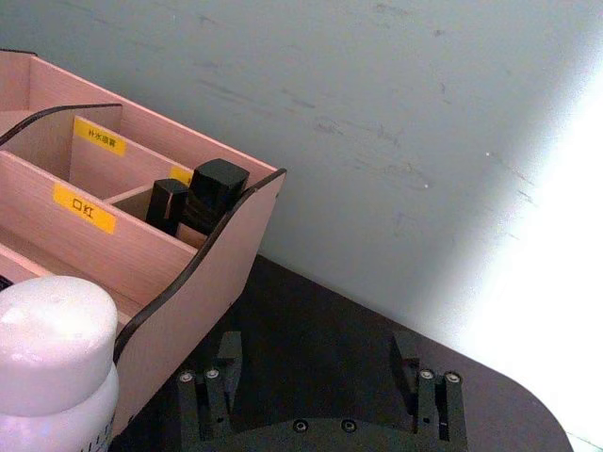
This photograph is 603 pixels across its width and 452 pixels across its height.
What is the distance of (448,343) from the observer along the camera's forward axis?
0.430 meters

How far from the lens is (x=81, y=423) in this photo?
11.6cm

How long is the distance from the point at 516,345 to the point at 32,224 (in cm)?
47.5

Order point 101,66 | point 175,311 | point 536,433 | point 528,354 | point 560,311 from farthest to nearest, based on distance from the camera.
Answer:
1. point 101,66
2. point 528,354
3. point 560,311
4. point 536,433
5. point 175,311

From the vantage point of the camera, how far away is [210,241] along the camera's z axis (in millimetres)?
226

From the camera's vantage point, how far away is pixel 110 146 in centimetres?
29.2

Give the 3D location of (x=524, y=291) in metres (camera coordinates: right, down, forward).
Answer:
(0.237, 0.069, 0.387)

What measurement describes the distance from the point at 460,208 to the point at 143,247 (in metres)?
0.301

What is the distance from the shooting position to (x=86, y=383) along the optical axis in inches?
4.36

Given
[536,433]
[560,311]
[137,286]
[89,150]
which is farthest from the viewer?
[560,311]

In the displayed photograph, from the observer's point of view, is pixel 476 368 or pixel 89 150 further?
pixel 476 368

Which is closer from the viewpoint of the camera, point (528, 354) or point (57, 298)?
point (57, 298)

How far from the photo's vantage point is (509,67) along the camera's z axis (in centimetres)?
32.4

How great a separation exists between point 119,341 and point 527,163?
1.193 ft

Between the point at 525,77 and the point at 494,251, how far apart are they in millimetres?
168

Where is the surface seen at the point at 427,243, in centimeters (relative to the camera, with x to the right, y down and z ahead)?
(13.8, 1.9, 39.9)

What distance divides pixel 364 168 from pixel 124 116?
238 millimetres

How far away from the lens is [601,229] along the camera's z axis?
1.140 ft

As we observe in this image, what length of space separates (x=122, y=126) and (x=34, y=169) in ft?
0.379

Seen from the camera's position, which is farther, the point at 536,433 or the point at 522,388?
the point at 522,388

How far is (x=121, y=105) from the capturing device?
0.336 m

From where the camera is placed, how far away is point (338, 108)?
377mm

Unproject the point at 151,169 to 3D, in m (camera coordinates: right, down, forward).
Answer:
(-0.115, -0.044, 0.287)
